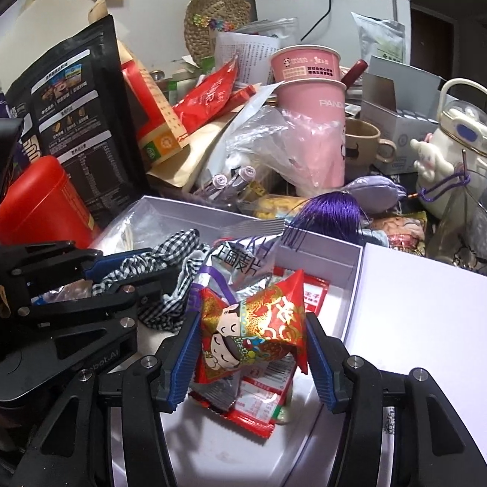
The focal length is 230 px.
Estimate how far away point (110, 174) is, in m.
0.209
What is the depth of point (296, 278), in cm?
11.2
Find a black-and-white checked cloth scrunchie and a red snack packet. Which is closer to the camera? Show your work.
Black-and-white checked cloth scrunchie: at (182, 251), depth ≈ 16.8 cm
Red snack packet: at (264, 327), depth ≈ 9.6 cm
Compare the depths: 9.6 < 16.8
Closer to the camera: red snack packet
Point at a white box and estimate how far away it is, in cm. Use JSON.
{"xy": [384, 99], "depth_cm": 23.2}
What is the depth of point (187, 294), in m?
0.153
